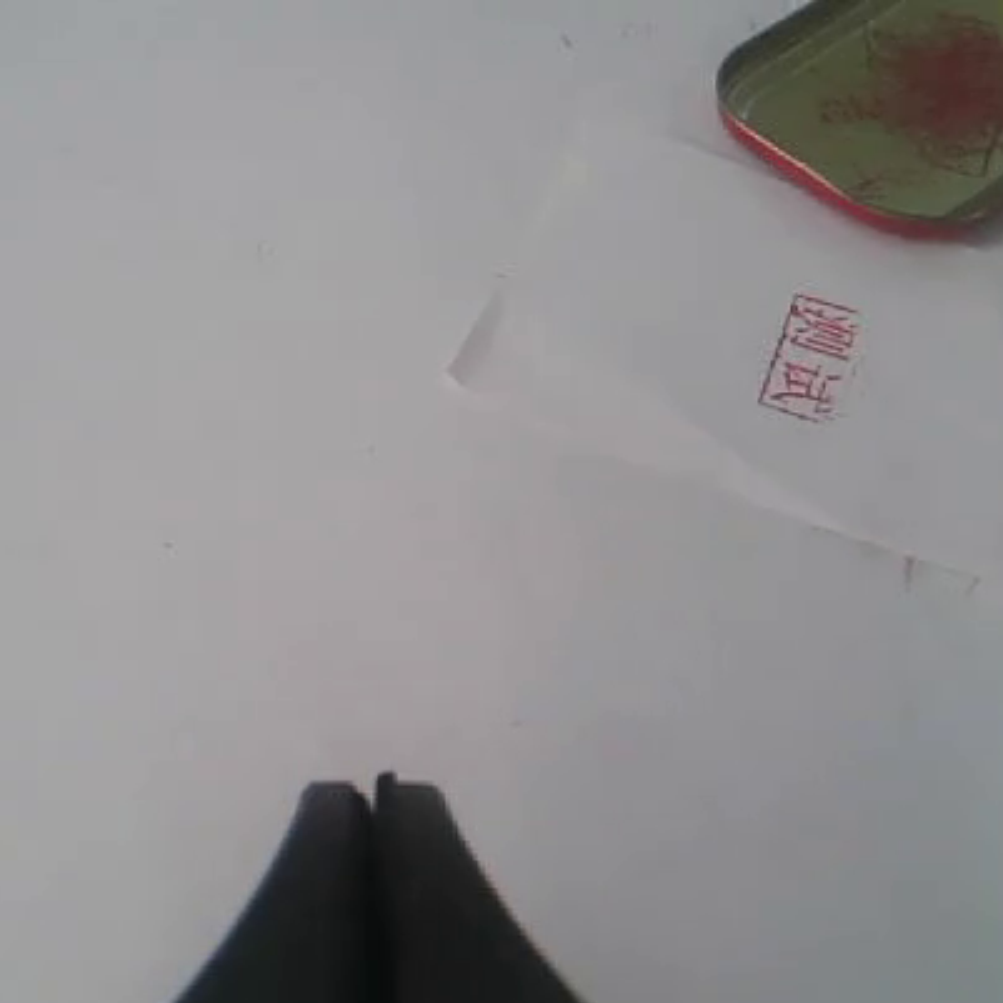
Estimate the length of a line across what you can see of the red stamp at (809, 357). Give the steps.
Real size ~ 1.8 cm
Endpoints: (775, 346), (851, 372)
Apparent size = sqrt((851 - 775)**2 + (372 - 346)**2) = 80 px
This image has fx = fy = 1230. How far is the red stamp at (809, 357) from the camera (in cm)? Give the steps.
Distance from the camera = focal length * real size / apparent size = 1230 * 1.8 / 80 = 27.7 cm
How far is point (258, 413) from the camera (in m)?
0.28
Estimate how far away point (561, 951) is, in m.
0.21
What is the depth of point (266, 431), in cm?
28.0
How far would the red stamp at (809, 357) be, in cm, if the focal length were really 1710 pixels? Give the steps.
Distance from the camera = focal length * real size / apparent size = 1710 * 1.8 / 80 = 38.5 cm
